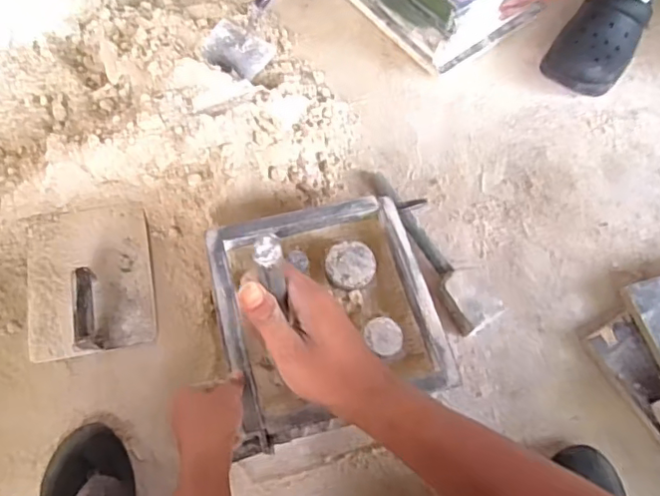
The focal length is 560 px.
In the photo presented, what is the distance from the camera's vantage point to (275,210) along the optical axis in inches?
30.82

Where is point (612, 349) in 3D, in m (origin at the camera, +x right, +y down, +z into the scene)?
(0.359, 0.128, 0.768)

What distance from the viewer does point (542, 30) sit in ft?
3.169

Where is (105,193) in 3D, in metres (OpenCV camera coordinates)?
(-0.324, -0.079, 0.772)

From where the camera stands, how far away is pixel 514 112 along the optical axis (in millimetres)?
903

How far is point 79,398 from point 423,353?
430 millimetres

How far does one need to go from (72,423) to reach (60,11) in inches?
24.70

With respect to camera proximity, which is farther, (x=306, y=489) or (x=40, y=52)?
(x=40, y=52)

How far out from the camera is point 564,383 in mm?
760

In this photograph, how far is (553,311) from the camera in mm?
793

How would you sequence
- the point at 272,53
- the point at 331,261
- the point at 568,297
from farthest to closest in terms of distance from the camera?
1. the point at 272,53
2. the point at 568,297
3. the point at 331,261

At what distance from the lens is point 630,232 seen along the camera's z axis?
0.851 metres

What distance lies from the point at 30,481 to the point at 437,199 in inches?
25.86

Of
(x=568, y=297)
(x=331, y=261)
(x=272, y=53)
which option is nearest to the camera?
(x=331, y=261)

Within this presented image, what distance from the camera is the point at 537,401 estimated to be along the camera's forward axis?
0.749m

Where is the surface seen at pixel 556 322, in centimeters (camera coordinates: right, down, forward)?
(29.8, 9.8, 78.7)

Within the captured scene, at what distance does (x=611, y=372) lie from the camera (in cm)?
75.7

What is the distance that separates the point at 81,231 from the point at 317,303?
1.654ft

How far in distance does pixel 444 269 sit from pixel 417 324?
139 millimetres

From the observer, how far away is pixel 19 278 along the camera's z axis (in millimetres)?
735

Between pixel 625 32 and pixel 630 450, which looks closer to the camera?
pixel 630 450

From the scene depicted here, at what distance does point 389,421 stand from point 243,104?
53.5cm

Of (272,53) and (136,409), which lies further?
(272,53)
